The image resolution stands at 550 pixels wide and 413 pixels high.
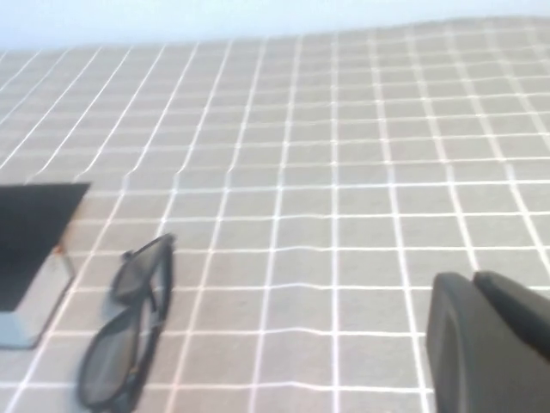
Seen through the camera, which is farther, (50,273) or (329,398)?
(50,273)

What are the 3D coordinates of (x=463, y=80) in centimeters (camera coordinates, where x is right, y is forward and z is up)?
(22.3, 59.4, 15.0)

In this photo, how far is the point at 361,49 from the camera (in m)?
0.688

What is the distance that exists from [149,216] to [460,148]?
0.292m

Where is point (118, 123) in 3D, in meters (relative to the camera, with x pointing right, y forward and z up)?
(-0.168, 0.582, 0.099)

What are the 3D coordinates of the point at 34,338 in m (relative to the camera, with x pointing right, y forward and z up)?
(-0.155, 0.347, -0.084)

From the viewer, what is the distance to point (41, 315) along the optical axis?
0.354 metres

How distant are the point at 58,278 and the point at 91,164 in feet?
0.573

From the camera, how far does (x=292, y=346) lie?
1.073 feet

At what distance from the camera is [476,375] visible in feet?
0.245

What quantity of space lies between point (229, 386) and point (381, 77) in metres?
0.436

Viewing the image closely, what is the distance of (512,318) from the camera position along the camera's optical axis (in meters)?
0.095

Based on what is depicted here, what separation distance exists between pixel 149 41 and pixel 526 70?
0.510 meters

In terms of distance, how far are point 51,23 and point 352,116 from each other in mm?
491

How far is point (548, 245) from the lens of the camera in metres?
0.380

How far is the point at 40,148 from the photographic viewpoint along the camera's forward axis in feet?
1.810

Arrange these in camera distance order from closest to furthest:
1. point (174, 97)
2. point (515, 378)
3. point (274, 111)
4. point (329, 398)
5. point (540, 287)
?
point (515, 378) → point (329, 398) → point (540, 287) → point (274, 111) → point (174, 97)

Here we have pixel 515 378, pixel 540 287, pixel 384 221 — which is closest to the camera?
pixel 515 378

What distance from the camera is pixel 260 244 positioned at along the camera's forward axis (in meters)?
0.405

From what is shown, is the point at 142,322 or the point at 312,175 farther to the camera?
the point at 312,175

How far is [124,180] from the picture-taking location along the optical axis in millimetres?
491

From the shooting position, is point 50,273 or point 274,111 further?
point 274,111
